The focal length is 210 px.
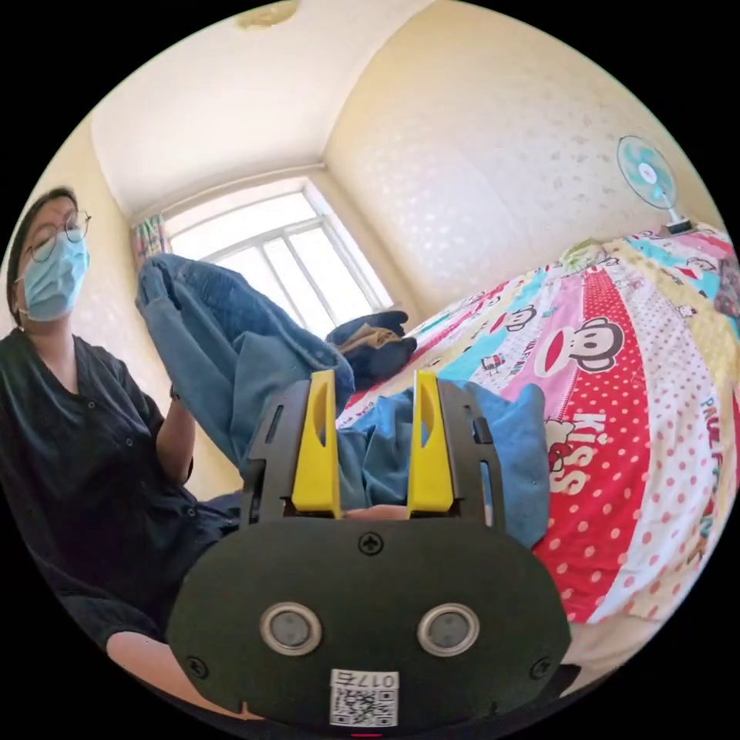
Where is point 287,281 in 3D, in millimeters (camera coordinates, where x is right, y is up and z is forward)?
(-749, 886, 1798)

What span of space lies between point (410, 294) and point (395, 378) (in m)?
1.680

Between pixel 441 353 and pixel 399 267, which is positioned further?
pixel 399 267

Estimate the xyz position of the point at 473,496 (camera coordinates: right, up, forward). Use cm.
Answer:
(3.4, -3.8, 5.8)

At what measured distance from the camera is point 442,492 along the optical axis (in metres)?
0.060

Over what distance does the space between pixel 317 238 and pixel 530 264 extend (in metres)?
1.986

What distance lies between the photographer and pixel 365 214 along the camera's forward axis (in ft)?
6.274

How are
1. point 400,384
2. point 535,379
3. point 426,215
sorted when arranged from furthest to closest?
point 426,215 > point 400,384 > point 535,379

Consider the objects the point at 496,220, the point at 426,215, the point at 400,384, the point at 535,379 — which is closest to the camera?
the point at 535,379

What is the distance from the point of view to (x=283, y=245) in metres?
1.811

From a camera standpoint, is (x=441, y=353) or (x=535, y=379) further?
(x=441, y=353)

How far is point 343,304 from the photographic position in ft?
6.632

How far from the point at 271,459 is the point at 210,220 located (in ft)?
8.901

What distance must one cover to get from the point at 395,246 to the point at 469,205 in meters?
0.889

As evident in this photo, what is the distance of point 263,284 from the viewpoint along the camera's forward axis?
1.702 meters

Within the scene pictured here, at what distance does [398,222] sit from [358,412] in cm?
192.1

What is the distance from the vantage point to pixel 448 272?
5.304 feet

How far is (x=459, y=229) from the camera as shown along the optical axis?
1303 millimetres

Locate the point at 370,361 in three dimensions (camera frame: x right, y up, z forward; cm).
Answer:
(0.7, 5.3, 71.4)

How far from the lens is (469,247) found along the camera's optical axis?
1331 mm

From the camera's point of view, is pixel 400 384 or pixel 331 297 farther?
pixel 331 297

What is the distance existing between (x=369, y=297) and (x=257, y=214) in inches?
60.55

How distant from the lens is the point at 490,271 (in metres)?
1.313
